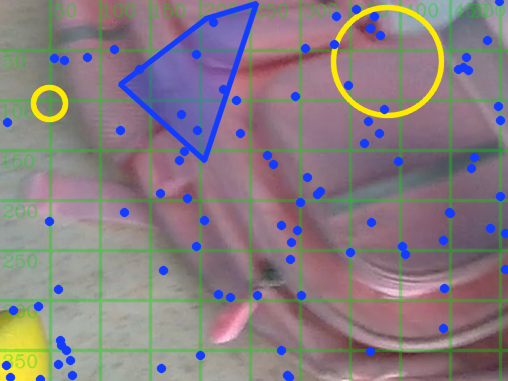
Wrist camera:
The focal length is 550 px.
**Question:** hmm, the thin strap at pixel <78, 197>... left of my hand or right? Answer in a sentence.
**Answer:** The thin strap at pixel <78, 197> lies to the gripper's left.

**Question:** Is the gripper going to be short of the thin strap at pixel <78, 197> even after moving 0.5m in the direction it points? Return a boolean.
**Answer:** False

